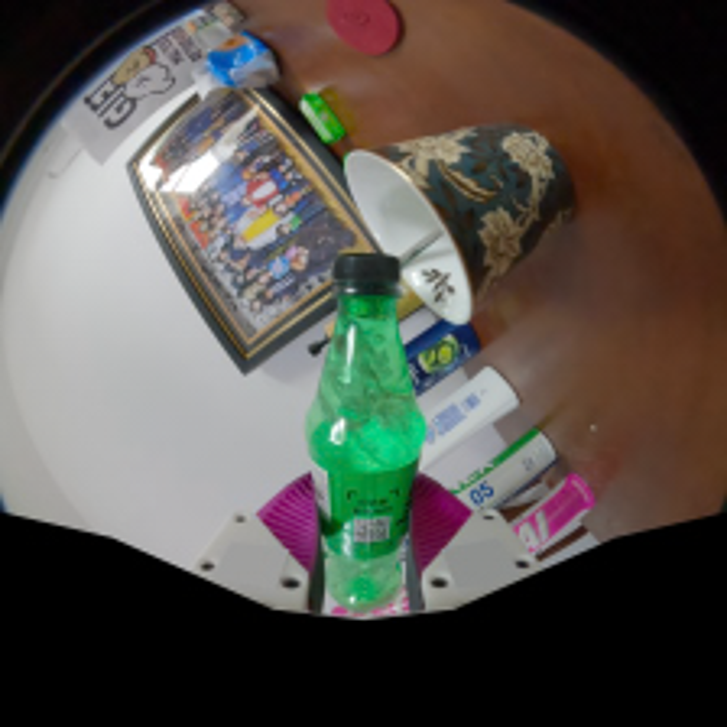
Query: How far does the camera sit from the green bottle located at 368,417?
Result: 94 millimeters.
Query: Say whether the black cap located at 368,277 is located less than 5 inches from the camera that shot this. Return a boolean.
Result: True
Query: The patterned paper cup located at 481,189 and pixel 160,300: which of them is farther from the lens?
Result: Pixel 160,300.
